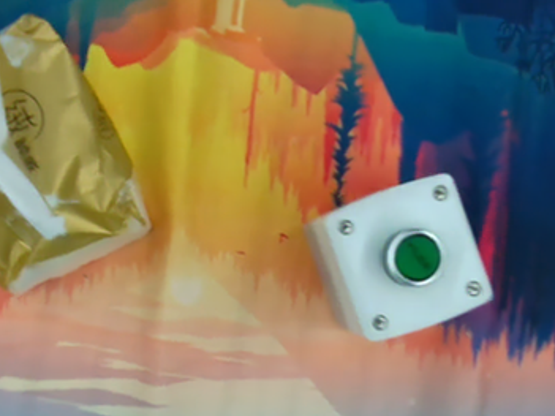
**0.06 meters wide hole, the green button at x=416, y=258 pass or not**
Yes

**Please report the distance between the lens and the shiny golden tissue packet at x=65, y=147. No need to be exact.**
About 37 centimeters.

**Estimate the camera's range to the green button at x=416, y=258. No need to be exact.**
Its depth is about 36 centimeters.

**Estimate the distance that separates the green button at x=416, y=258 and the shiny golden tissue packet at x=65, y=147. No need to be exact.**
Around 19 centimeters, point to point.

